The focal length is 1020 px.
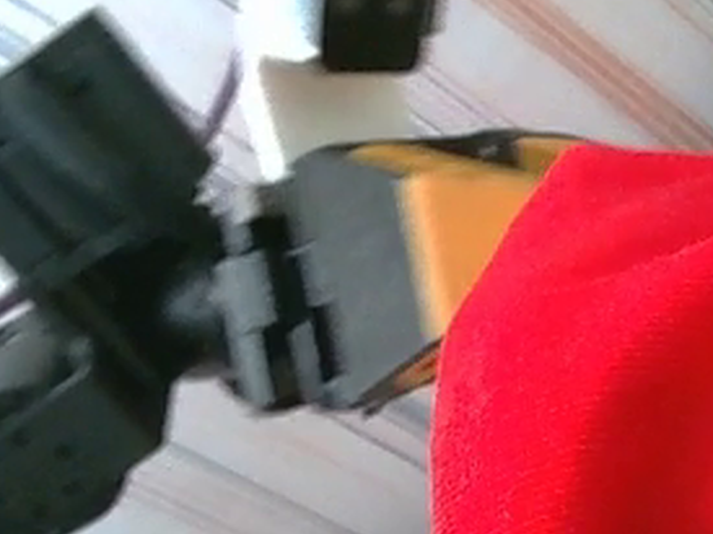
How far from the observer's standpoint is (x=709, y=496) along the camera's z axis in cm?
7.0

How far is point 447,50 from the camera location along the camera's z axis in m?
0.736

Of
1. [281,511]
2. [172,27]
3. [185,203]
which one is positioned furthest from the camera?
[281,511]

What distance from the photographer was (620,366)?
2.72 inches

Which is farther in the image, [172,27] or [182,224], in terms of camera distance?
[172,27]

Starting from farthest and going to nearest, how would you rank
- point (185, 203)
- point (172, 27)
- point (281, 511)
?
1. point (281, 511)
2. point (172, 27)
3. point (185, 203)

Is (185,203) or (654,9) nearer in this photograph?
(185,203)

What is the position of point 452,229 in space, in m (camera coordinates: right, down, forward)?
(0.020, -0.008, 0.215)

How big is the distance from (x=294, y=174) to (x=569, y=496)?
0.192 meters

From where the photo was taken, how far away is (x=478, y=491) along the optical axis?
0.237 ft

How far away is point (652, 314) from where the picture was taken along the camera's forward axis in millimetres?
71

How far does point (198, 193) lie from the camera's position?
0.325 meters

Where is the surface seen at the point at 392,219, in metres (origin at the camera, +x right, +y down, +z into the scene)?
(0.008, -0.010, 0.224)

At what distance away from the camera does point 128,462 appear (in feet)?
1.108

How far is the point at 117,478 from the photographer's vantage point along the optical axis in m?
0.340

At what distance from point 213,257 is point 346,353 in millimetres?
98

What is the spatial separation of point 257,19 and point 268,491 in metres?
0.559

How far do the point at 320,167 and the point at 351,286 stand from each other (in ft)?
0.094

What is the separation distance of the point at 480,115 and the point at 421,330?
1.805ft

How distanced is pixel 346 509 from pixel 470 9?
15.33 inches

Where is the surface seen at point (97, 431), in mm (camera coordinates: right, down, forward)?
(-79, 51, 333)

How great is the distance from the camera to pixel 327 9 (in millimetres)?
270
